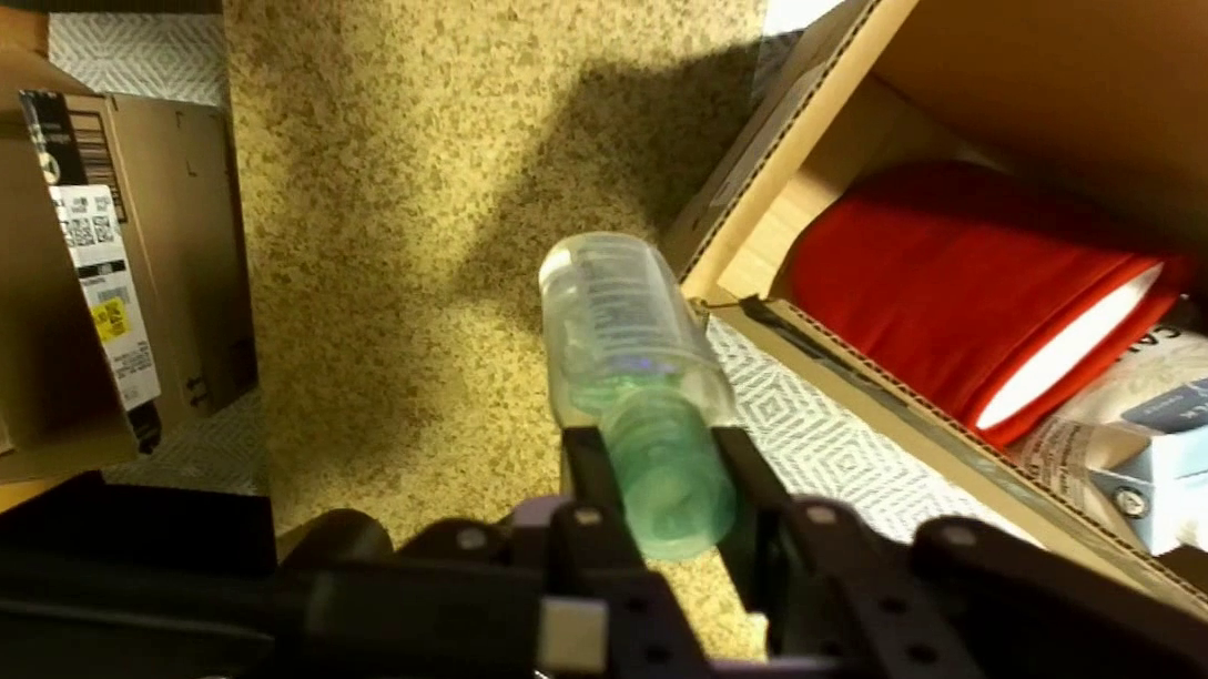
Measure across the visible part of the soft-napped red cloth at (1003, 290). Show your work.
Real span ~ 17.7 cm
Opposite edges: (856, 186), (1107, 364)
Apparent span = sqrt((1107 - 856)**2 + (364 - 186)**2) = 308 px
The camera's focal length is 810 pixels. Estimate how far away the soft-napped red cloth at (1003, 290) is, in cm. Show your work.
Distance from the camera = focal length * real span / apparent span = 810 * 17.7 / 308 = 46.5 cm
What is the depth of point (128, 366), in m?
0.57
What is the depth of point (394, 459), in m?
0.64
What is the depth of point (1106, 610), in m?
0.10
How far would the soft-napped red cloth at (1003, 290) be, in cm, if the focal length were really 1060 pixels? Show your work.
Distance from the camera = focal length * real span / apparent span = 1060 * 17.7 / 308 = 60.9 cm
